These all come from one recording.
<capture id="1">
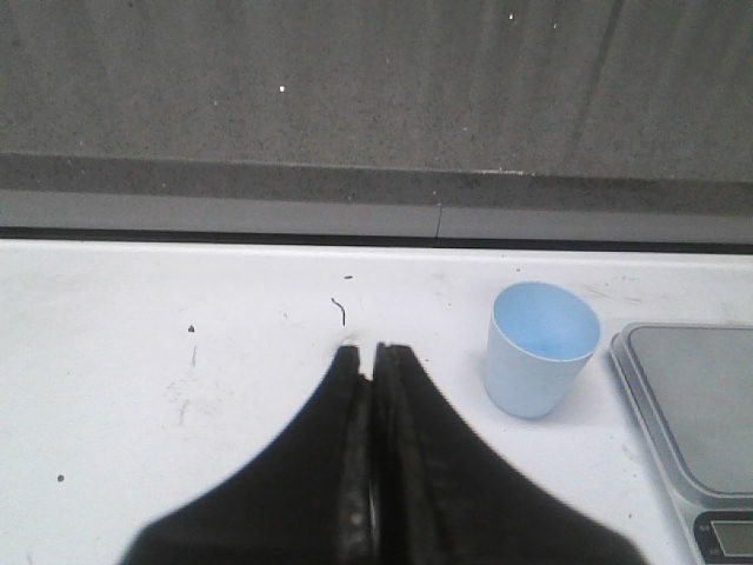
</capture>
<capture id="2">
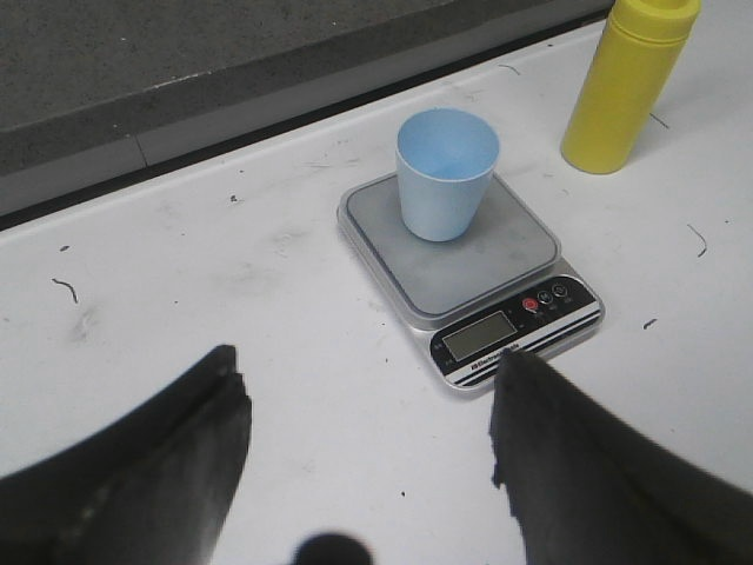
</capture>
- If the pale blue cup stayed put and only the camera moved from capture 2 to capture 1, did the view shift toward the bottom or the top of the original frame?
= the top
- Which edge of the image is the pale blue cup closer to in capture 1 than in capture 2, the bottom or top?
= bottom
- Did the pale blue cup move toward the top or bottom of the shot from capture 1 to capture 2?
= top
